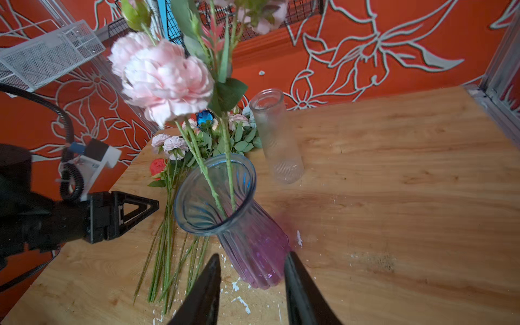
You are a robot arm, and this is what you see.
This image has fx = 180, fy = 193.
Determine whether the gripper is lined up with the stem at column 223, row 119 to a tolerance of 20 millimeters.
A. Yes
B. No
B
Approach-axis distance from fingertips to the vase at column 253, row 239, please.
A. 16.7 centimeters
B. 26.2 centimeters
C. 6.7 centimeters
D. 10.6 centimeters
D
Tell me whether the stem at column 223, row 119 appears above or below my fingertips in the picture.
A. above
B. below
A
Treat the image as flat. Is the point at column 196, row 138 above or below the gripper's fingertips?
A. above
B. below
A
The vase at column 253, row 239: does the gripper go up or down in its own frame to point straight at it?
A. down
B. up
A
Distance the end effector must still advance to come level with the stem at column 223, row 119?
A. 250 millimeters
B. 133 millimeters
B
